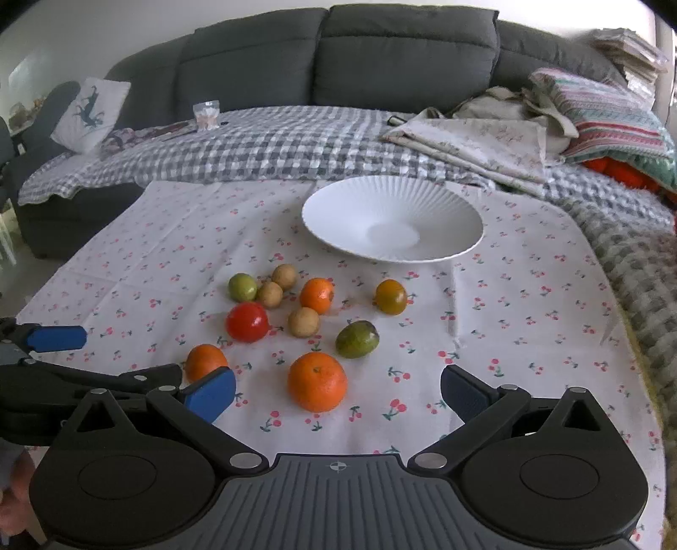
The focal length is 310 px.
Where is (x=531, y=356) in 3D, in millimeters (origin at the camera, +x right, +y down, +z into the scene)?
(164, 55, 230)

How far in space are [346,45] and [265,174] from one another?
2.180 feet

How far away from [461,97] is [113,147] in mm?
1111

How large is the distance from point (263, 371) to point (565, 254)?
36.4cm

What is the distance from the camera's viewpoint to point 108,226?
0.461 m

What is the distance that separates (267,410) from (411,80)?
93.9 cm

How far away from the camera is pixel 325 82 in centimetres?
85.3

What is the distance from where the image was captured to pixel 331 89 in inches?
33.63

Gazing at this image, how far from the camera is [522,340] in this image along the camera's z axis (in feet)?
0.803

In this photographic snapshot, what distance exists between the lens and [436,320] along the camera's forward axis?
273 mm

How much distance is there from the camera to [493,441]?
63mm

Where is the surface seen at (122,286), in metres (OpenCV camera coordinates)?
(-0.273, -0.007, 0.329)

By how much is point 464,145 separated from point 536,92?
0.358m

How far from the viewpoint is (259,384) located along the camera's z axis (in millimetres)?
229

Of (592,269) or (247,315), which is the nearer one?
(247,315)

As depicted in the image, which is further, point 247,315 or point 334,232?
point 334,232

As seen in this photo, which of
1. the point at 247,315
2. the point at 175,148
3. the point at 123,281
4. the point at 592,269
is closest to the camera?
the point at 247,315

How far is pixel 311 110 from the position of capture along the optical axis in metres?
0.813

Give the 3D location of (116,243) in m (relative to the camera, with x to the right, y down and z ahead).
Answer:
(-0.355, -0.077, 0.408)

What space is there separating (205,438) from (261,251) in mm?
318

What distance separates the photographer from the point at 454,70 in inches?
28.30

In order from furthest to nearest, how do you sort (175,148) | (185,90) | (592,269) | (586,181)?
(185,90), (175,148), (586,181), (592,269)

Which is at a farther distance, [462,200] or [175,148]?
[175,148]
